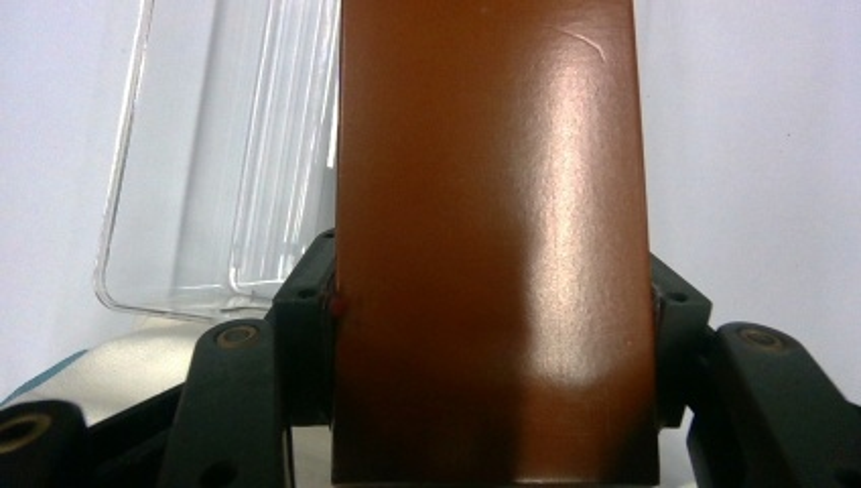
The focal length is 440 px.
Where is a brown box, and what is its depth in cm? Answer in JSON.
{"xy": [492, 204], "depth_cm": 7.9}
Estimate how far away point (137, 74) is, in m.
0.24
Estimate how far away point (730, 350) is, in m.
0.07
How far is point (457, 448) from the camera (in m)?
0.07
